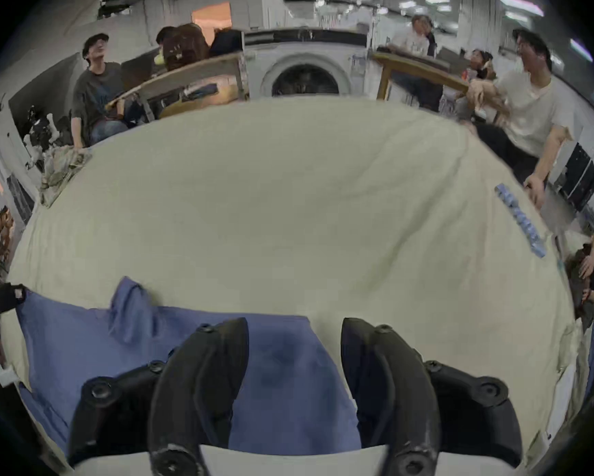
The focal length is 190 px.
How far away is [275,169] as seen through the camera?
0.891ft

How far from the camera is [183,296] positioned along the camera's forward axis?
0.544 feet

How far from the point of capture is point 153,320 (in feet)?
0.43

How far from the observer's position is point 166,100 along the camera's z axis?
1095mm

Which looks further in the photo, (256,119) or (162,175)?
(256,119)

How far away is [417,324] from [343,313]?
0.241 feet

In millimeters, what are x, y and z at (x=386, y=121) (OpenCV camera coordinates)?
(222, -287, 393)

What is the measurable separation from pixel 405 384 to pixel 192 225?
0.807ft

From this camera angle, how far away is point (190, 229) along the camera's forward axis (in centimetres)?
21.2

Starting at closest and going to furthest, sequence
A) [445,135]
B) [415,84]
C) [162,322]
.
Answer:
1. [162,322]
2. [445,135]
3. [415,84]

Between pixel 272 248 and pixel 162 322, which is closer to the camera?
pixel 162 322

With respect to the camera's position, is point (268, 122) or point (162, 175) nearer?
point (162, 175)

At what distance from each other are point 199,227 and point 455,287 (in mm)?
300

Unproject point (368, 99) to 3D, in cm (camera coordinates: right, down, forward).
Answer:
(24.4, -46.4, 51.8)

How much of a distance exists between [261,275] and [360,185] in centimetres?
17.3

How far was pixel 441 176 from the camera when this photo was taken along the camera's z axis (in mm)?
267

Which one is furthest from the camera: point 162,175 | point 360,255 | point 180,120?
point 180,120

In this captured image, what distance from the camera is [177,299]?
0.16 metres

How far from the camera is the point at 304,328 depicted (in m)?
0.14

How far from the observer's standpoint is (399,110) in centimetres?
46.2

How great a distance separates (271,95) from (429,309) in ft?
3.52

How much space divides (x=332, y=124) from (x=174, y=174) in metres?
0.33

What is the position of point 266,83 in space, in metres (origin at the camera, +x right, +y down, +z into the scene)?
(-0.147, -0.764, 0.760)
